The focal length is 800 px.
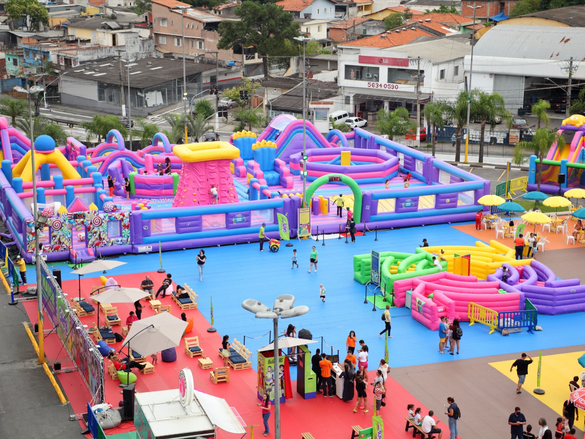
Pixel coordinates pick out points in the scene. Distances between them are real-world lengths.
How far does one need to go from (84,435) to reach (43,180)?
2773 cm

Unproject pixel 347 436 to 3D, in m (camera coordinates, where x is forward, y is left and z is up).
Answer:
(24.22, -1.66, -6.54)

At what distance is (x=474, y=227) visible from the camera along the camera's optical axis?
147 feet

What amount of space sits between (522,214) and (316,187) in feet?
36.1

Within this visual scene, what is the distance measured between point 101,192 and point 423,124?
134 feet

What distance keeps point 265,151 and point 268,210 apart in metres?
11.3

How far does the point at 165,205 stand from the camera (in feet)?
156

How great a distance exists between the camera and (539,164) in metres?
51.8

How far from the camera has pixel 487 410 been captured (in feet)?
84.2

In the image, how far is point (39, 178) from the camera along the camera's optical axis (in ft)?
166

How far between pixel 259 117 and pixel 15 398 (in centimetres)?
4613

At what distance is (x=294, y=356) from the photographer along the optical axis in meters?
27.0

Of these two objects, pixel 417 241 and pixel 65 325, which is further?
pixel 417 241

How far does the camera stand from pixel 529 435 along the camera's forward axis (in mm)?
23175

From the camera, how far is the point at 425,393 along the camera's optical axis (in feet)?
87.7

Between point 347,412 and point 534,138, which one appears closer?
point 347,412

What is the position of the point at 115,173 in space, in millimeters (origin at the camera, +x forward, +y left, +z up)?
(50239, 11024, 2840)

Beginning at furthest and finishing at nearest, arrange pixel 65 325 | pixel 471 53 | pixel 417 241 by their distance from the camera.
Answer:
pixel 471 53 → pixel 417 241 → pixel 65 325

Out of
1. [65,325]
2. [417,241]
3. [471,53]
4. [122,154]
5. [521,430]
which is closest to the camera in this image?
[521,430]

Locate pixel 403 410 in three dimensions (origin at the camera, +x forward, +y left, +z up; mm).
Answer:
(25728, -3555, -6103)

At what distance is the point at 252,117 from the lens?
67631 mm

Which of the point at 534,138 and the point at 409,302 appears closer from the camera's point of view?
the point at 409,302

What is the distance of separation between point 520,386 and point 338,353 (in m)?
6.29
